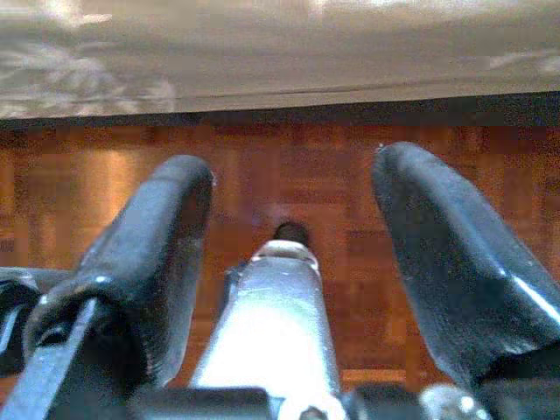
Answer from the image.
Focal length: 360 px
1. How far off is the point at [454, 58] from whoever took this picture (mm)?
308 millimetres
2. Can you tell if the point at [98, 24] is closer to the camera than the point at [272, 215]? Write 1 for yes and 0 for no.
1
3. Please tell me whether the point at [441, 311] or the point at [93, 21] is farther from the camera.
the point at [93, 21]
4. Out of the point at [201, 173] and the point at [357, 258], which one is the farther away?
the point at [357, 258]
